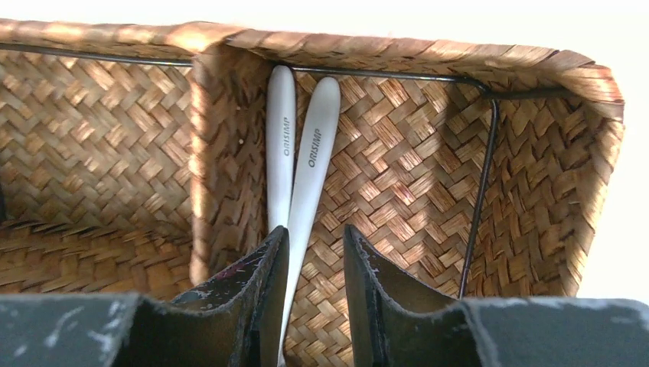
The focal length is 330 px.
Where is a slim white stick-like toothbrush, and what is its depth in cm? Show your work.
Location: (280, 102)
Edges: (266, 147), (294, 148)
Size in the image = √((294 - 266)² + (148 - 147)²) = 28 px
True size ≈ 1.3 cm
Depth = focal length · true size / size in the image = 330 · 1.3 / 28 = 15.3 cm
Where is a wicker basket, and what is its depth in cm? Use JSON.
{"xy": [132, 139], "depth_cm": 17.4}
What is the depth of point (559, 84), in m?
0.098
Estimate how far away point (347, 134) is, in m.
0.165
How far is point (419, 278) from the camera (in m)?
0.180
